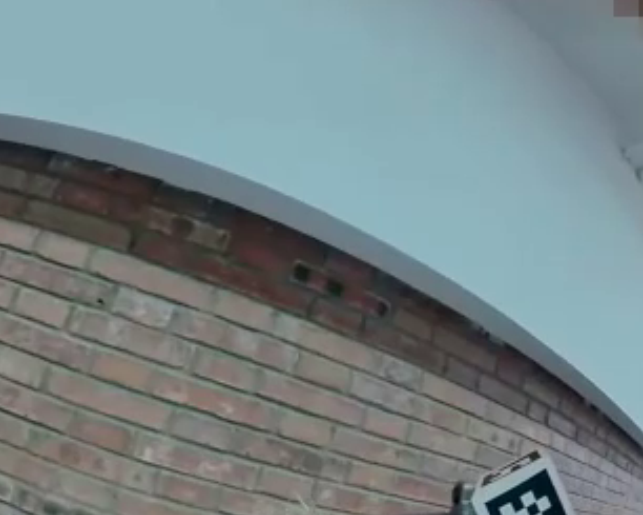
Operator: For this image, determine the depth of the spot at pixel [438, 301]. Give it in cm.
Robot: 75.9 cm
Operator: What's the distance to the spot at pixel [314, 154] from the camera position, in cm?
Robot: 55.5 cm
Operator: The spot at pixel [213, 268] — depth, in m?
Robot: 0.561 m
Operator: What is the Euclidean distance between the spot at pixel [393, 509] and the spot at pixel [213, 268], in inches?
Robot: 24.9 in
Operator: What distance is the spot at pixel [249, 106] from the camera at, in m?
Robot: 0.538 m
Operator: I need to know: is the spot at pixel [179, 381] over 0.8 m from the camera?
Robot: nope
